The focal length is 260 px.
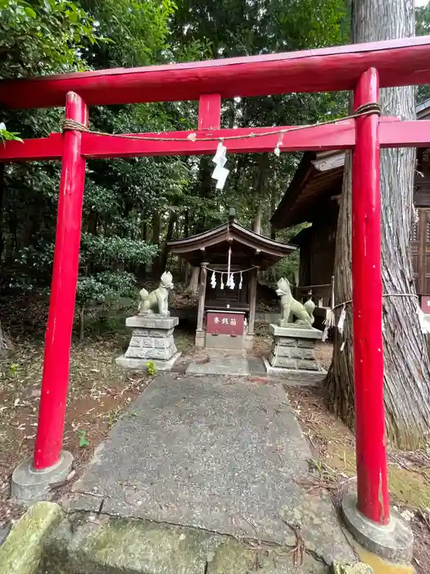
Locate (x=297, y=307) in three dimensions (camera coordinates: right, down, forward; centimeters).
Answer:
(167, 41, 527)

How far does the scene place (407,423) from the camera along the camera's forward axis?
2760mm

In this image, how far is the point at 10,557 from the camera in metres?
1.53

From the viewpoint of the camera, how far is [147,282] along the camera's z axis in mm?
14445

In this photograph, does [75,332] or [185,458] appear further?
[75,332]

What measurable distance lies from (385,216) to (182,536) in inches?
140

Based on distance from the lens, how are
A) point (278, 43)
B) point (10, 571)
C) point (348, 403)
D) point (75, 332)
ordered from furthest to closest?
point (278, 43) > point (75, 332) > point (348, 403) > point (10, 571)

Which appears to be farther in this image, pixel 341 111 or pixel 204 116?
pixel 341 111

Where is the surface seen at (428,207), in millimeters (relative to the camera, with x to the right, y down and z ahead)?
(5229, -1953, 6371)

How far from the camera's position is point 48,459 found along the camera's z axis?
7.07ft

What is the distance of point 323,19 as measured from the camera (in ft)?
27.9

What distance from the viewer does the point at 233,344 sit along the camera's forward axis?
673 centimetres

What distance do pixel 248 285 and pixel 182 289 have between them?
26.5ft

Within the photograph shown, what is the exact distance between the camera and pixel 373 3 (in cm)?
313

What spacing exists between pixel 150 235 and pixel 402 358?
61.1ft

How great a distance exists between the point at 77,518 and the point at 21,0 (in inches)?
150

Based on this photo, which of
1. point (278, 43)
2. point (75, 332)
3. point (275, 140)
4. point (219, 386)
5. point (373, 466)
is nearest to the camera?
point (373, 466)

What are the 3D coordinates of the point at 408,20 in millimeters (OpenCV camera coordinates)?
(2305, -3179, 3105)

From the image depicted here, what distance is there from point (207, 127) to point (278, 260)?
506 centimetres

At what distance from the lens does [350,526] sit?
1779 millimetres

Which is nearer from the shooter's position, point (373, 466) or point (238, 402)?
point (373, 466)

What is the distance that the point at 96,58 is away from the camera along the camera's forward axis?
17.6 feet

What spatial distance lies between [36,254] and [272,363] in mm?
4836
